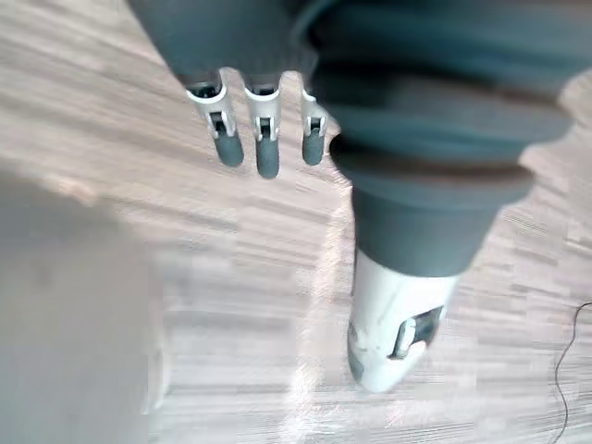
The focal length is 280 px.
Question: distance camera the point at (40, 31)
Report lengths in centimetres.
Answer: 42.8 centimetres

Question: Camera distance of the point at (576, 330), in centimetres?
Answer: 110.4 centimetres

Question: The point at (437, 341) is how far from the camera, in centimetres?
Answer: 77.8 centimetres

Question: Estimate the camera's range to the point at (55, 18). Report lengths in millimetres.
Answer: 439 millimetres

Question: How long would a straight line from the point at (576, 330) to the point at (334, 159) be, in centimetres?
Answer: 153.2 centimetres

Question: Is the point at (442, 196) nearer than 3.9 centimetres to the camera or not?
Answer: nope

